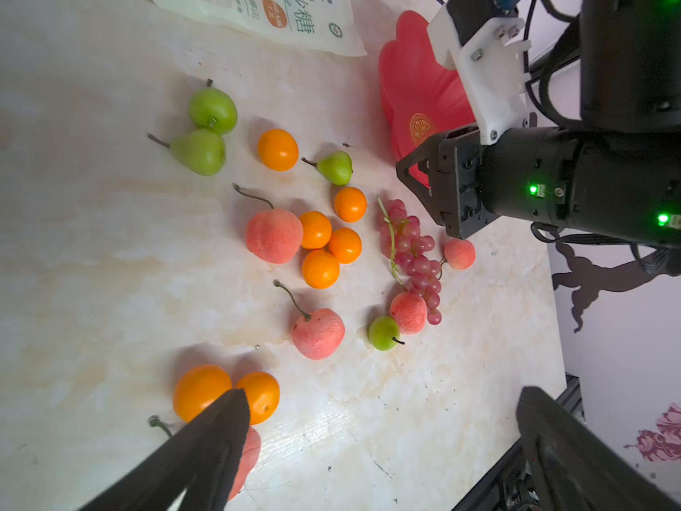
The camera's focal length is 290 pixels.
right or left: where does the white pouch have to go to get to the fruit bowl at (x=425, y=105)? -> right
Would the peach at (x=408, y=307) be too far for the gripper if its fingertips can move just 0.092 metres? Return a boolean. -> true
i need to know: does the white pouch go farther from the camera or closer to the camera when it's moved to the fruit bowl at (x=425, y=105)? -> farther
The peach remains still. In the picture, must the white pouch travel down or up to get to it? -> down
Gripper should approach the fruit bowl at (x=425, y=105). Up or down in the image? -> up
